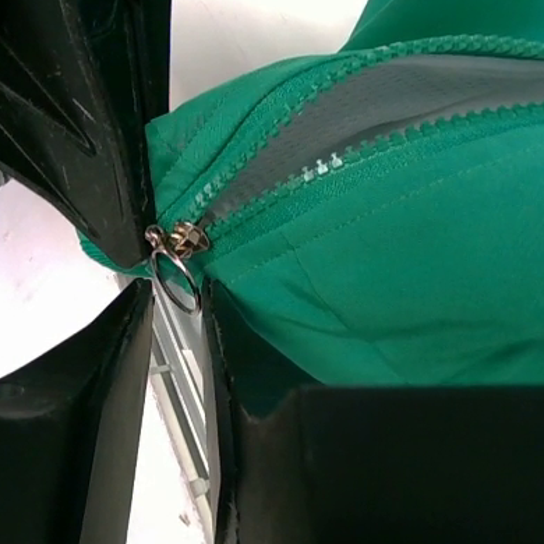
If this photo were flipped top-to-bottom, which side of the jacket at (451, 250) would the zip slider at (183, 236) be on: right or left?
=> left
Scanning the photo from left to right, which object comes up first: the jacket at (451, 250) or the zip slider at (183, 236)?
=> the zip slider
